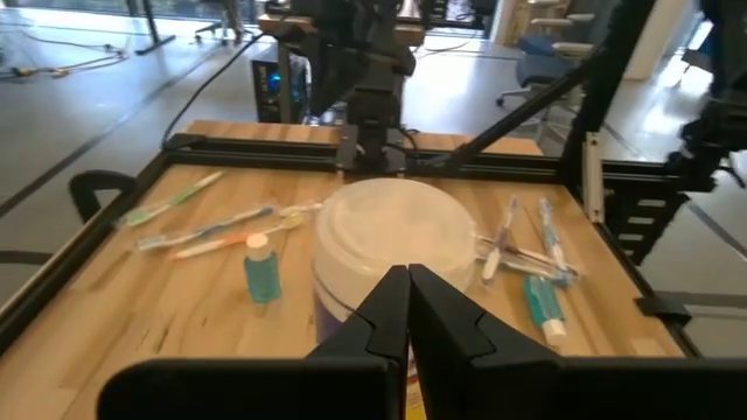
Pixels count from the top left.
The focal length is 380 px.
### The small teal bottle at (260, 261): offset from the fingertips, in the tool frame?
5.2 in to the left, 5.1 in down, 10.3 in forward

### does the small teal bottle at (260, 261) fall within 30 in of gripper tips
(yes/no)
Yes

